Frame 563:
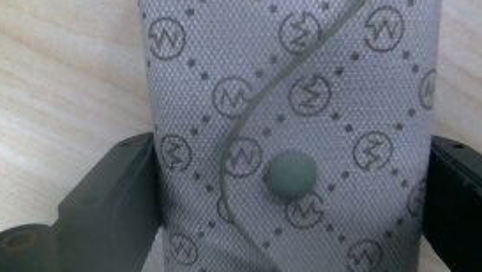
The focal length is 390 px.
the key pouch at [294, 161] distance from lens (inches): 3.0
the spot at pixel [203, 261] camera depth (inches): 3.1
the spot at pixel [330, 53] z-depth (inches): 2.8
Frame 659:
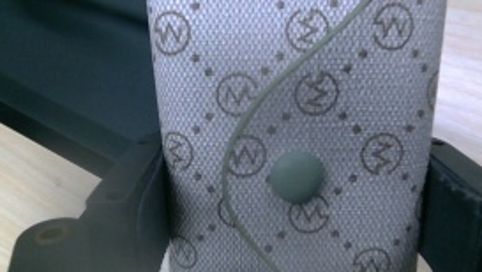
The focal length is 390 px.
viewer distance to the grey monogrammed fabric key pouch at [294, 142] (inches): 2.9
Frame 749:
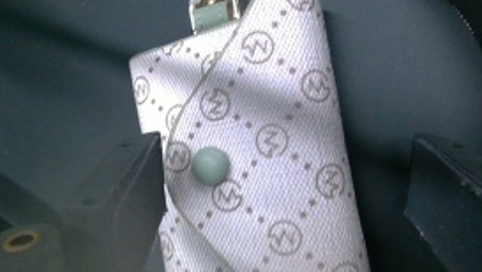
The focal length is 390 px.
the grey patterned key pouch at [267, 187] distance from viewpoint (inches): 3.9
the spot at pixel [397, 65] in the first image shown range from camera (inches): 2.8
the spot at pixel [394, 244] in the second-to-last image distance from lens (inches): 3.1
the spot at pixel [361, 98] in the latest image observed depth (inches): 4.4
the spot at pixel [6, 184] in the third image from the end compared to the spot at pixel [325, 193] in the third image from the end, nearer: spot at pixel [325, 193] in the third image from the end
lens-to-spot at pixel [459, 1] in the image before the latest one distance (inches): 7.3
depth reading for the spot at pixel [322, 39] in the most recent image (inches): 4.0
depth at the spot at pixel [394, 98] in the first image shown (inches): 2.9
